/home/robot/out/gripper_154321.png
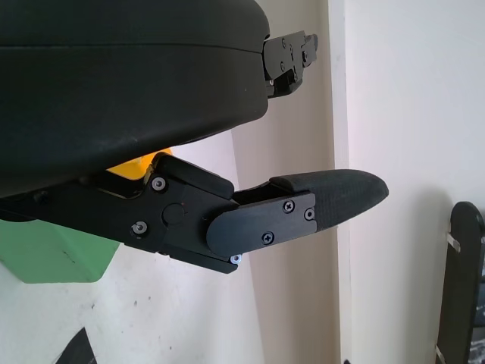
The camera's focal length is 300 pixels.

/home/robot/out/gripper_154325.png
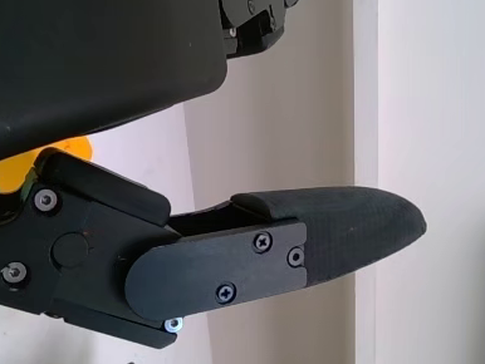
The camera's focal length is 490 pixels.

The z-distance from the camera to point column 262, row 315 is 25.8 inches.
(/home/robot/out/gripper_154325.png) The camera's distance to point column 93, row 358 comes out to 13.7 inches.
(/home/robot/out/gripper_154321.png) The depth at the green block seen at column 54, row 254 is 5.8 inches.
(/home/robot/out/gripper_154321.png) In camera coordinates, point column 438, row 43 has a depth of 22.9 inches.
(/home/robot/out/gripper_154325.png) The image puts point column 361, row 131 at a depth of 23.0 inches.
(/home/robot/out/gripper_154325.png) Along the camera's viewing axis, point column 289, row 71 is 22.7 inches out.
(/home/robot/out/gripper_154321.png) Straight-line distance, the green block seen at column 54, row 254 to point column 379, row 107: 24.8 inches.
